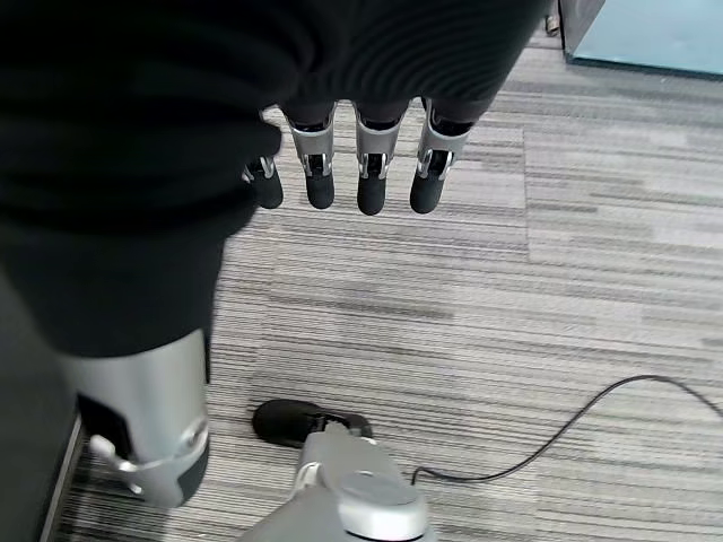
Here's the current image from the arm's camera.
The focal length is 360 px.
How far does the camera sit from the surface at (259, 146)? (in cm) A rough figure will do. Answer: About 6 cm.
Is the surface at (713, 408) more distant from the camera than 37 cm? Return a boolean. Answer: True
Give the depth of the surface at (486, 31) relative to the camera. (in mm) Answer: About 65 mm.
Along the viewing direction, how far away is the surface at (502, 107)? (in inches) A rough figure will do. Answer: About 28 in.
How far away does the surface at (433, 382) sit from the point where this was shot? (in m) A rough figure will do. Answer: About 0.57 m.
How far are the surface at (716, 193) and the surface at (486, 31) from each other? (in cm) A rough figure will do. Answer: About 88 cm.
